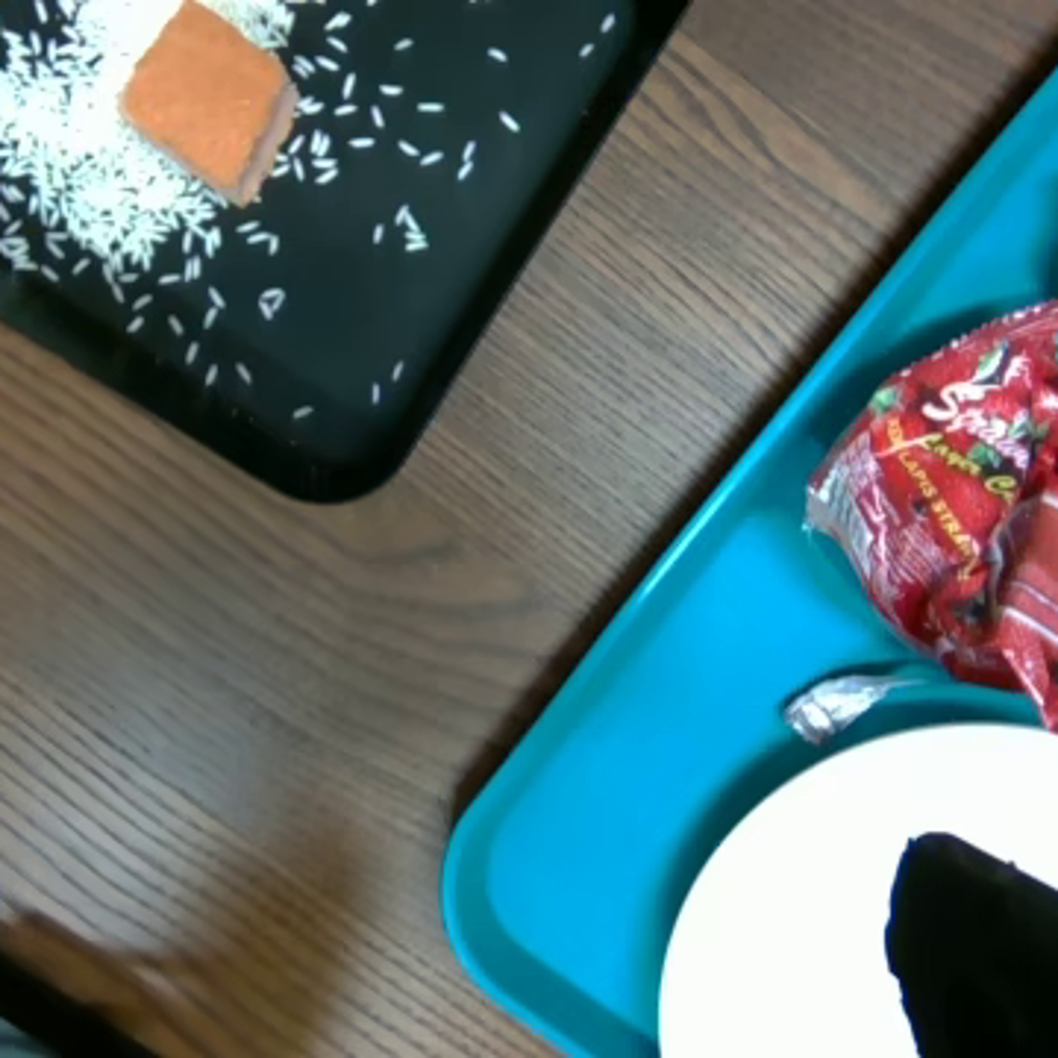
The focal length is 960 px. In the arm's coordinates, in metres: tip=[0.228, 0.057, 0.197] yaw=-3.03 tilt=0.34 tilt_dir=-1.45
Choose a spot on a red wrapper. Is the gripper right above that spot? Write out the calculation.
Red wrapper: at (962, 474)
Going straight down, the gripper lands at: (438, 563)
Gap right in the picture ~ 0.149 m
Gap up in the picture ~ 0.032 m
Picture right, in the arm's axes = (cos(yaw), sin(yaw)) = (cos(-3.03), sin(-3.03)) = (-0.994, -0.111)
Picture up, in the arm's axes = (-sin(yaw), cos(yaw)) = (0.111, -0.994)
Move = gap right * picture right + gap up * picture up = 0.149 * (-0.994, -0.111) + 0.032 * (0.111, -0.994) = (-0.145, -0.048) m
New position = tip + move = (0.228, 0.057) + (-0.145, -0.048) = (0.083, 0.009) m
Distance to move = sqrt((-0.145)**2 + (-0.048)**2) = 0.153 m
Lined up (within 0.02 m)? 0.153 >= 0.02, so no
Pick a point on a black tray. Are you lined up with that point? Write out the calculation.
Black tray: at (357, 354)
Going straight down, the gripper lands at: (438, 563)
Gap right in the picture ~ -0.025 m
Gap up in the picture ~ 0.064 m
Picture right, in the arm's axes = (cos(yaw), sin(yaw)) = (cos(-3.03), sin(-3.03)) = (-0.994, -0.111)
Picture up, in the arm's axes = (-sin(yaw), cos(yaw)) = (0.111, -0.994)
Move = gap right * picture right + gap up * picture up = -0.025 * (-0.994, -0.111) + 0.064 * (0.111, -0.994) = (0.032, -0.061) m
New position = tip + move = (0.228, 0.057) + (0.032, -0.061) = (0.260, -0.004) m
Distance to move = sqrt(0.032**2 + (-0.061)**2) = 0.069 m
Lined up (within 0.02 m)? 0.069 >= 0.02, so no
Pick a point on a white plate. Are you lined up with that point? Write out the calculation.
White plate: at (780, 983)
Going straight down, the gripper lands at: (438, 563)
Gap right in the picture ~ 0.111 m
Gap up in the picture ~ -0.133 m
Picture right, in the arm's axes = (cos(yaw), sin(yaw)) = (cos(-3.03), sin(-3.03)) = (-0.994, -0.111)
Picture up, in the arm's axes = (-sin(yaw), cos(yaw)) = (0.111, -0.994)
Move = gap right * picture right + gap up * picture up = 0.111 * (-0.994, -0.111) + (-0.133) * (0.111, -0.994) = (-0.125, 0.120) m
New position = tip + move = (0.228, 0.057) + (-0.125, 0.120) = (0.103, 0.177) m
Distance to move = sqrt((-0.125)**2 + 0.120**2) = 0.173 m
Lined up (within 0.02 m)? 0.173 >= 0.02, so no
